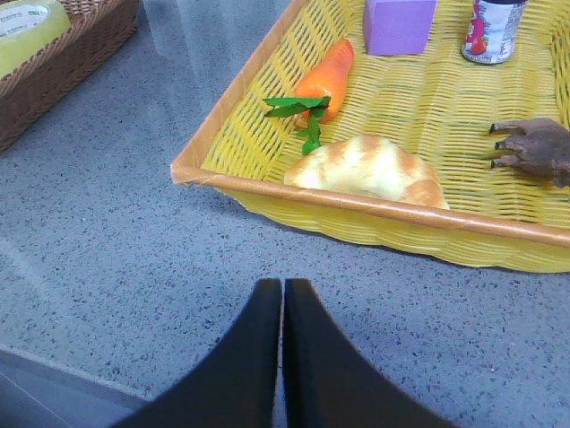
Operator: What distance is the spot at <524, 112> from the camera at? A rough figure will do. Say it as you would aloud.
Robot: thirty-eight centimetres
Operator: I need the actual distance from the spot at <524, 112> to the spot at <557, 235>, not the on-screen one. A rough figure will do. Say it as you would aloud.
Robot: twenty-one centimetres
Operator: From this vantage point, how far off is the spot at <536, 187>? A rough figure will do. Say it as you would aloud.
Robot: thirty-two centimetres
